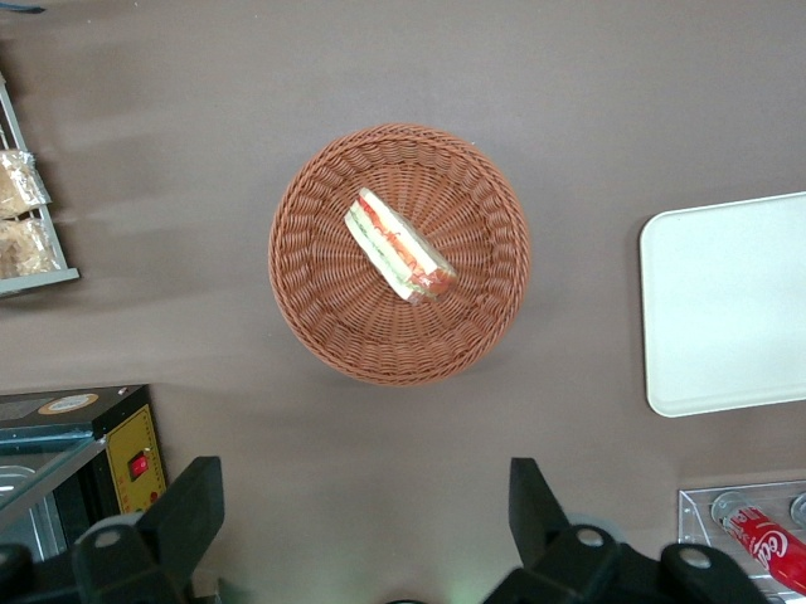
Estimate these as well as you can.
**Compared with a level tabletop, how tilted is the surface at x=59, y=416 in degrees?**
approx. 88 deg

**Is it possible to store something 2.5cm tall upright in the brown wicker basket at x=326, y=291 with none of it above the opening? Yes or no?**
yes

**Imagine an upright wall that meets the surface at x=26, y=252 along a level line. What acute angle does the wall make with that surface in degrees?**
approx. 77 deg

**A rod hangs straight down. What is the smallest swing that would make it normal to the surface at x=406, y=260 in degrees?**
approx. 37 deg

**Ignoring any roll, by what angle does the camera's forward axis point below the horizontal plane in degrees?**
approx. 79 deg

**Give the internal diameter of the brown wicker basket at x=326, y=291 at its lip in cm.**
approx. 27.4cm

